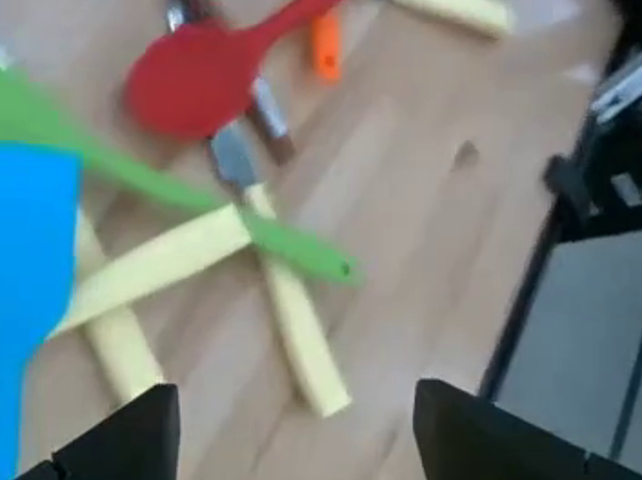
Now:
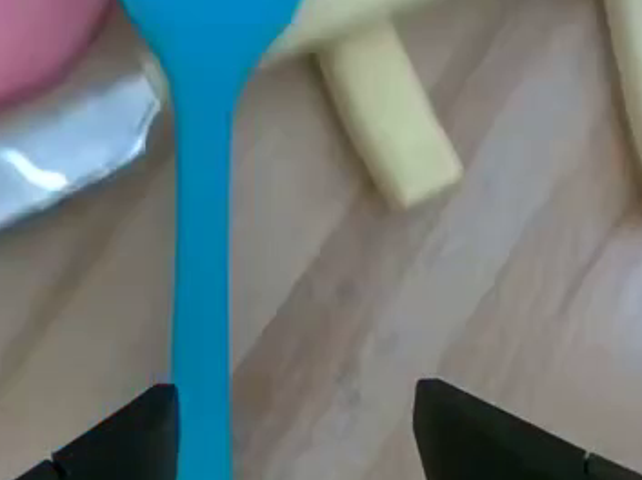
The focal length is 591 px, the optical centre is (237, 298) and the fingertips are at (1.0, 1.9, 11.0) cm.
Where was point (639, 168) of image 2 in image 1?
[294, 380]
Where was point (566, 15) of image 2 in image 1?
[240, 294]
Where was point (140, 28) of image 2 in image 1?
out of view
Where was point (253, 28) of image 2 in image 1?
[40, 318]
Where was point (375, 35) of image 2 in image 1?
[119, 315]
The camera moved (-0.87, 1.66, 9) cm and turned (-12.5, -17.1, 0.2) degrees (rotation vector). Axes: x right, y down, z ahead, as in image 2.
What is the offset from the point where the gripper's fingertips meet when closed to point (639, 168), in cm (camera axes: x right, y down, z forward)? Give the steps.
In image 1: (294, 380)
Lens distortion: small
Without the rotation = (294, 380) rotated by (12.5, 17.1, -0.2) degrees = (483, 250)
Parallax in x = 483 − 639 = -156 px
Pixels from centre = 483 − 237 = 246 px
Depth = (focal length × move right − pixels from centre × move ahead) ÷ parallax = (591 × (-0.87) − 246 × 9) ÷ (-156) = (-514.17 − 2214) ÷ (-156) = -2728.17 ÷ (-156) = 17.5 cm
Right of the camera ≈ 12.1 cm
Down from the camera ≈ -3.9 cm
Offset = (right, down, depth) − fingertips = (12.1, -3.9, 17.5) − (1.0, 1.9, 11.0) = (11.1, -5.8, 6.5) cm
Between the fingers? no
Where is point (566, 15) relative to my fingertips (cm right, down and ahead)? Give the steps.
In image 1: (240, 294)
Lens distortion: small
Without the rotation = (240, 294) rotated by (12.5, 17.1, -0.2) degrees = (425, 158)
Parallax in y = 158 − 15 = 143 px
Pixels from centre = 158 − 298 = -140 px
Depth = (focal length × move down − pixels from centre × move ahead) ÷ parallax = (591 × 1.66 − (-140) × 9) ÷ 143 = (981.06 − (-1260)) ÷ 143 = 2241.06 ÷ 143 = 15.7 cm
Right of the camera ≈ 8.9 cm
Down from the camera ≈ -7.6 cm
Offset = (right, down, depth) − fingertips = (8.9, -7.6, 15.7) − (1.0, 1.9, 11.0) = (7.9, -9.5, 4.7) cm
Between the fingers? no
